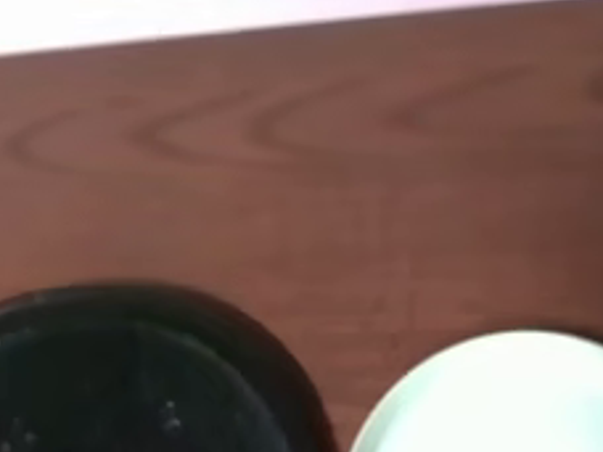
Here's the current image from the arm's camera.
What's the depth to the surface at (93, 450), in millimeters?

519 mm

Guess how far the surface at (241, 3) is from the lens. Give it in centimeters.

66.9 cm

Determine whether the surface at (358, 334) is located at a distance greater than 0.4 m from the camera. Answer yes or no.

yes

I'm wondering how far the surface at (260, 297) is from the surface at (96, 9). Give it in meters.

0.295 m

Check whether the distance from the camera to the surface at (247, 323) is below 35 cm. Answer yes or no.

no

